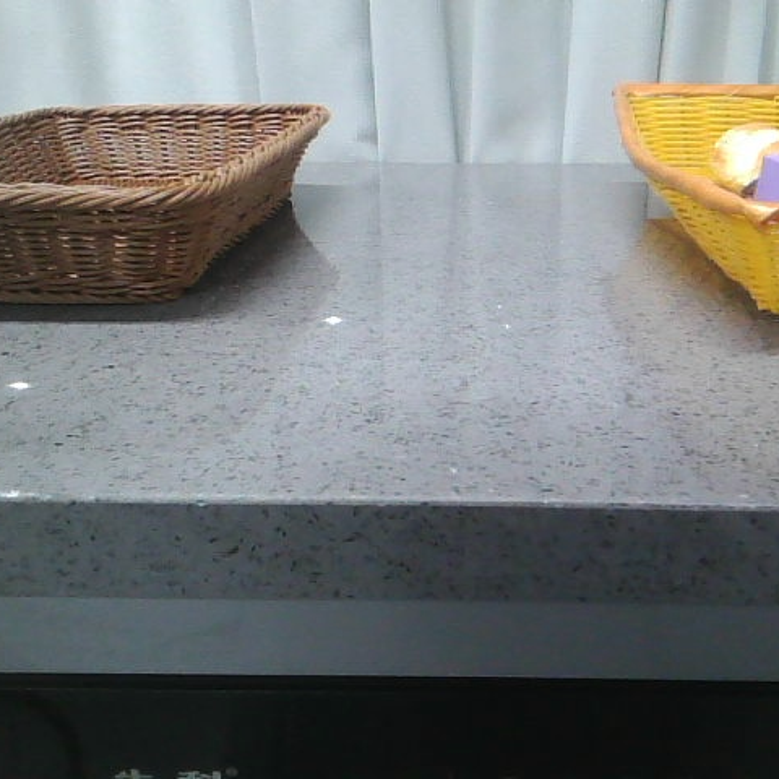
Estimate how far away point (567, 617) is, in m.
0.291
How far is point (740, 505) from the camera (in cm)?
25.1
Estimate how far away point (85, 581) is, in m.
0.264
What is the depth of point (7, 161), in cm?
59.1
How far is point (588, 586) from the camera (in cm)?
26.1
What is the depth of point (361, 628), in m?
0.294
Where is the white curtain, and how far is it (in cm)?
(395, 81), 79.8 cm
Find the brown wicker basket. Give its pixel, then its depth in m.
(98, 205), 0.359 m
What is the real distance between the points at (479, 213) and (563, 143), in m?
0.113
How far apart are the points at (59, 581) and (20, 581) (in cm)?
1.3
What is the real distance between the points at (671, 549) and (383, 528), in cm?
9.2
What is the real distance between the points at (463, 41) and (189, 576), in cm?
71.4
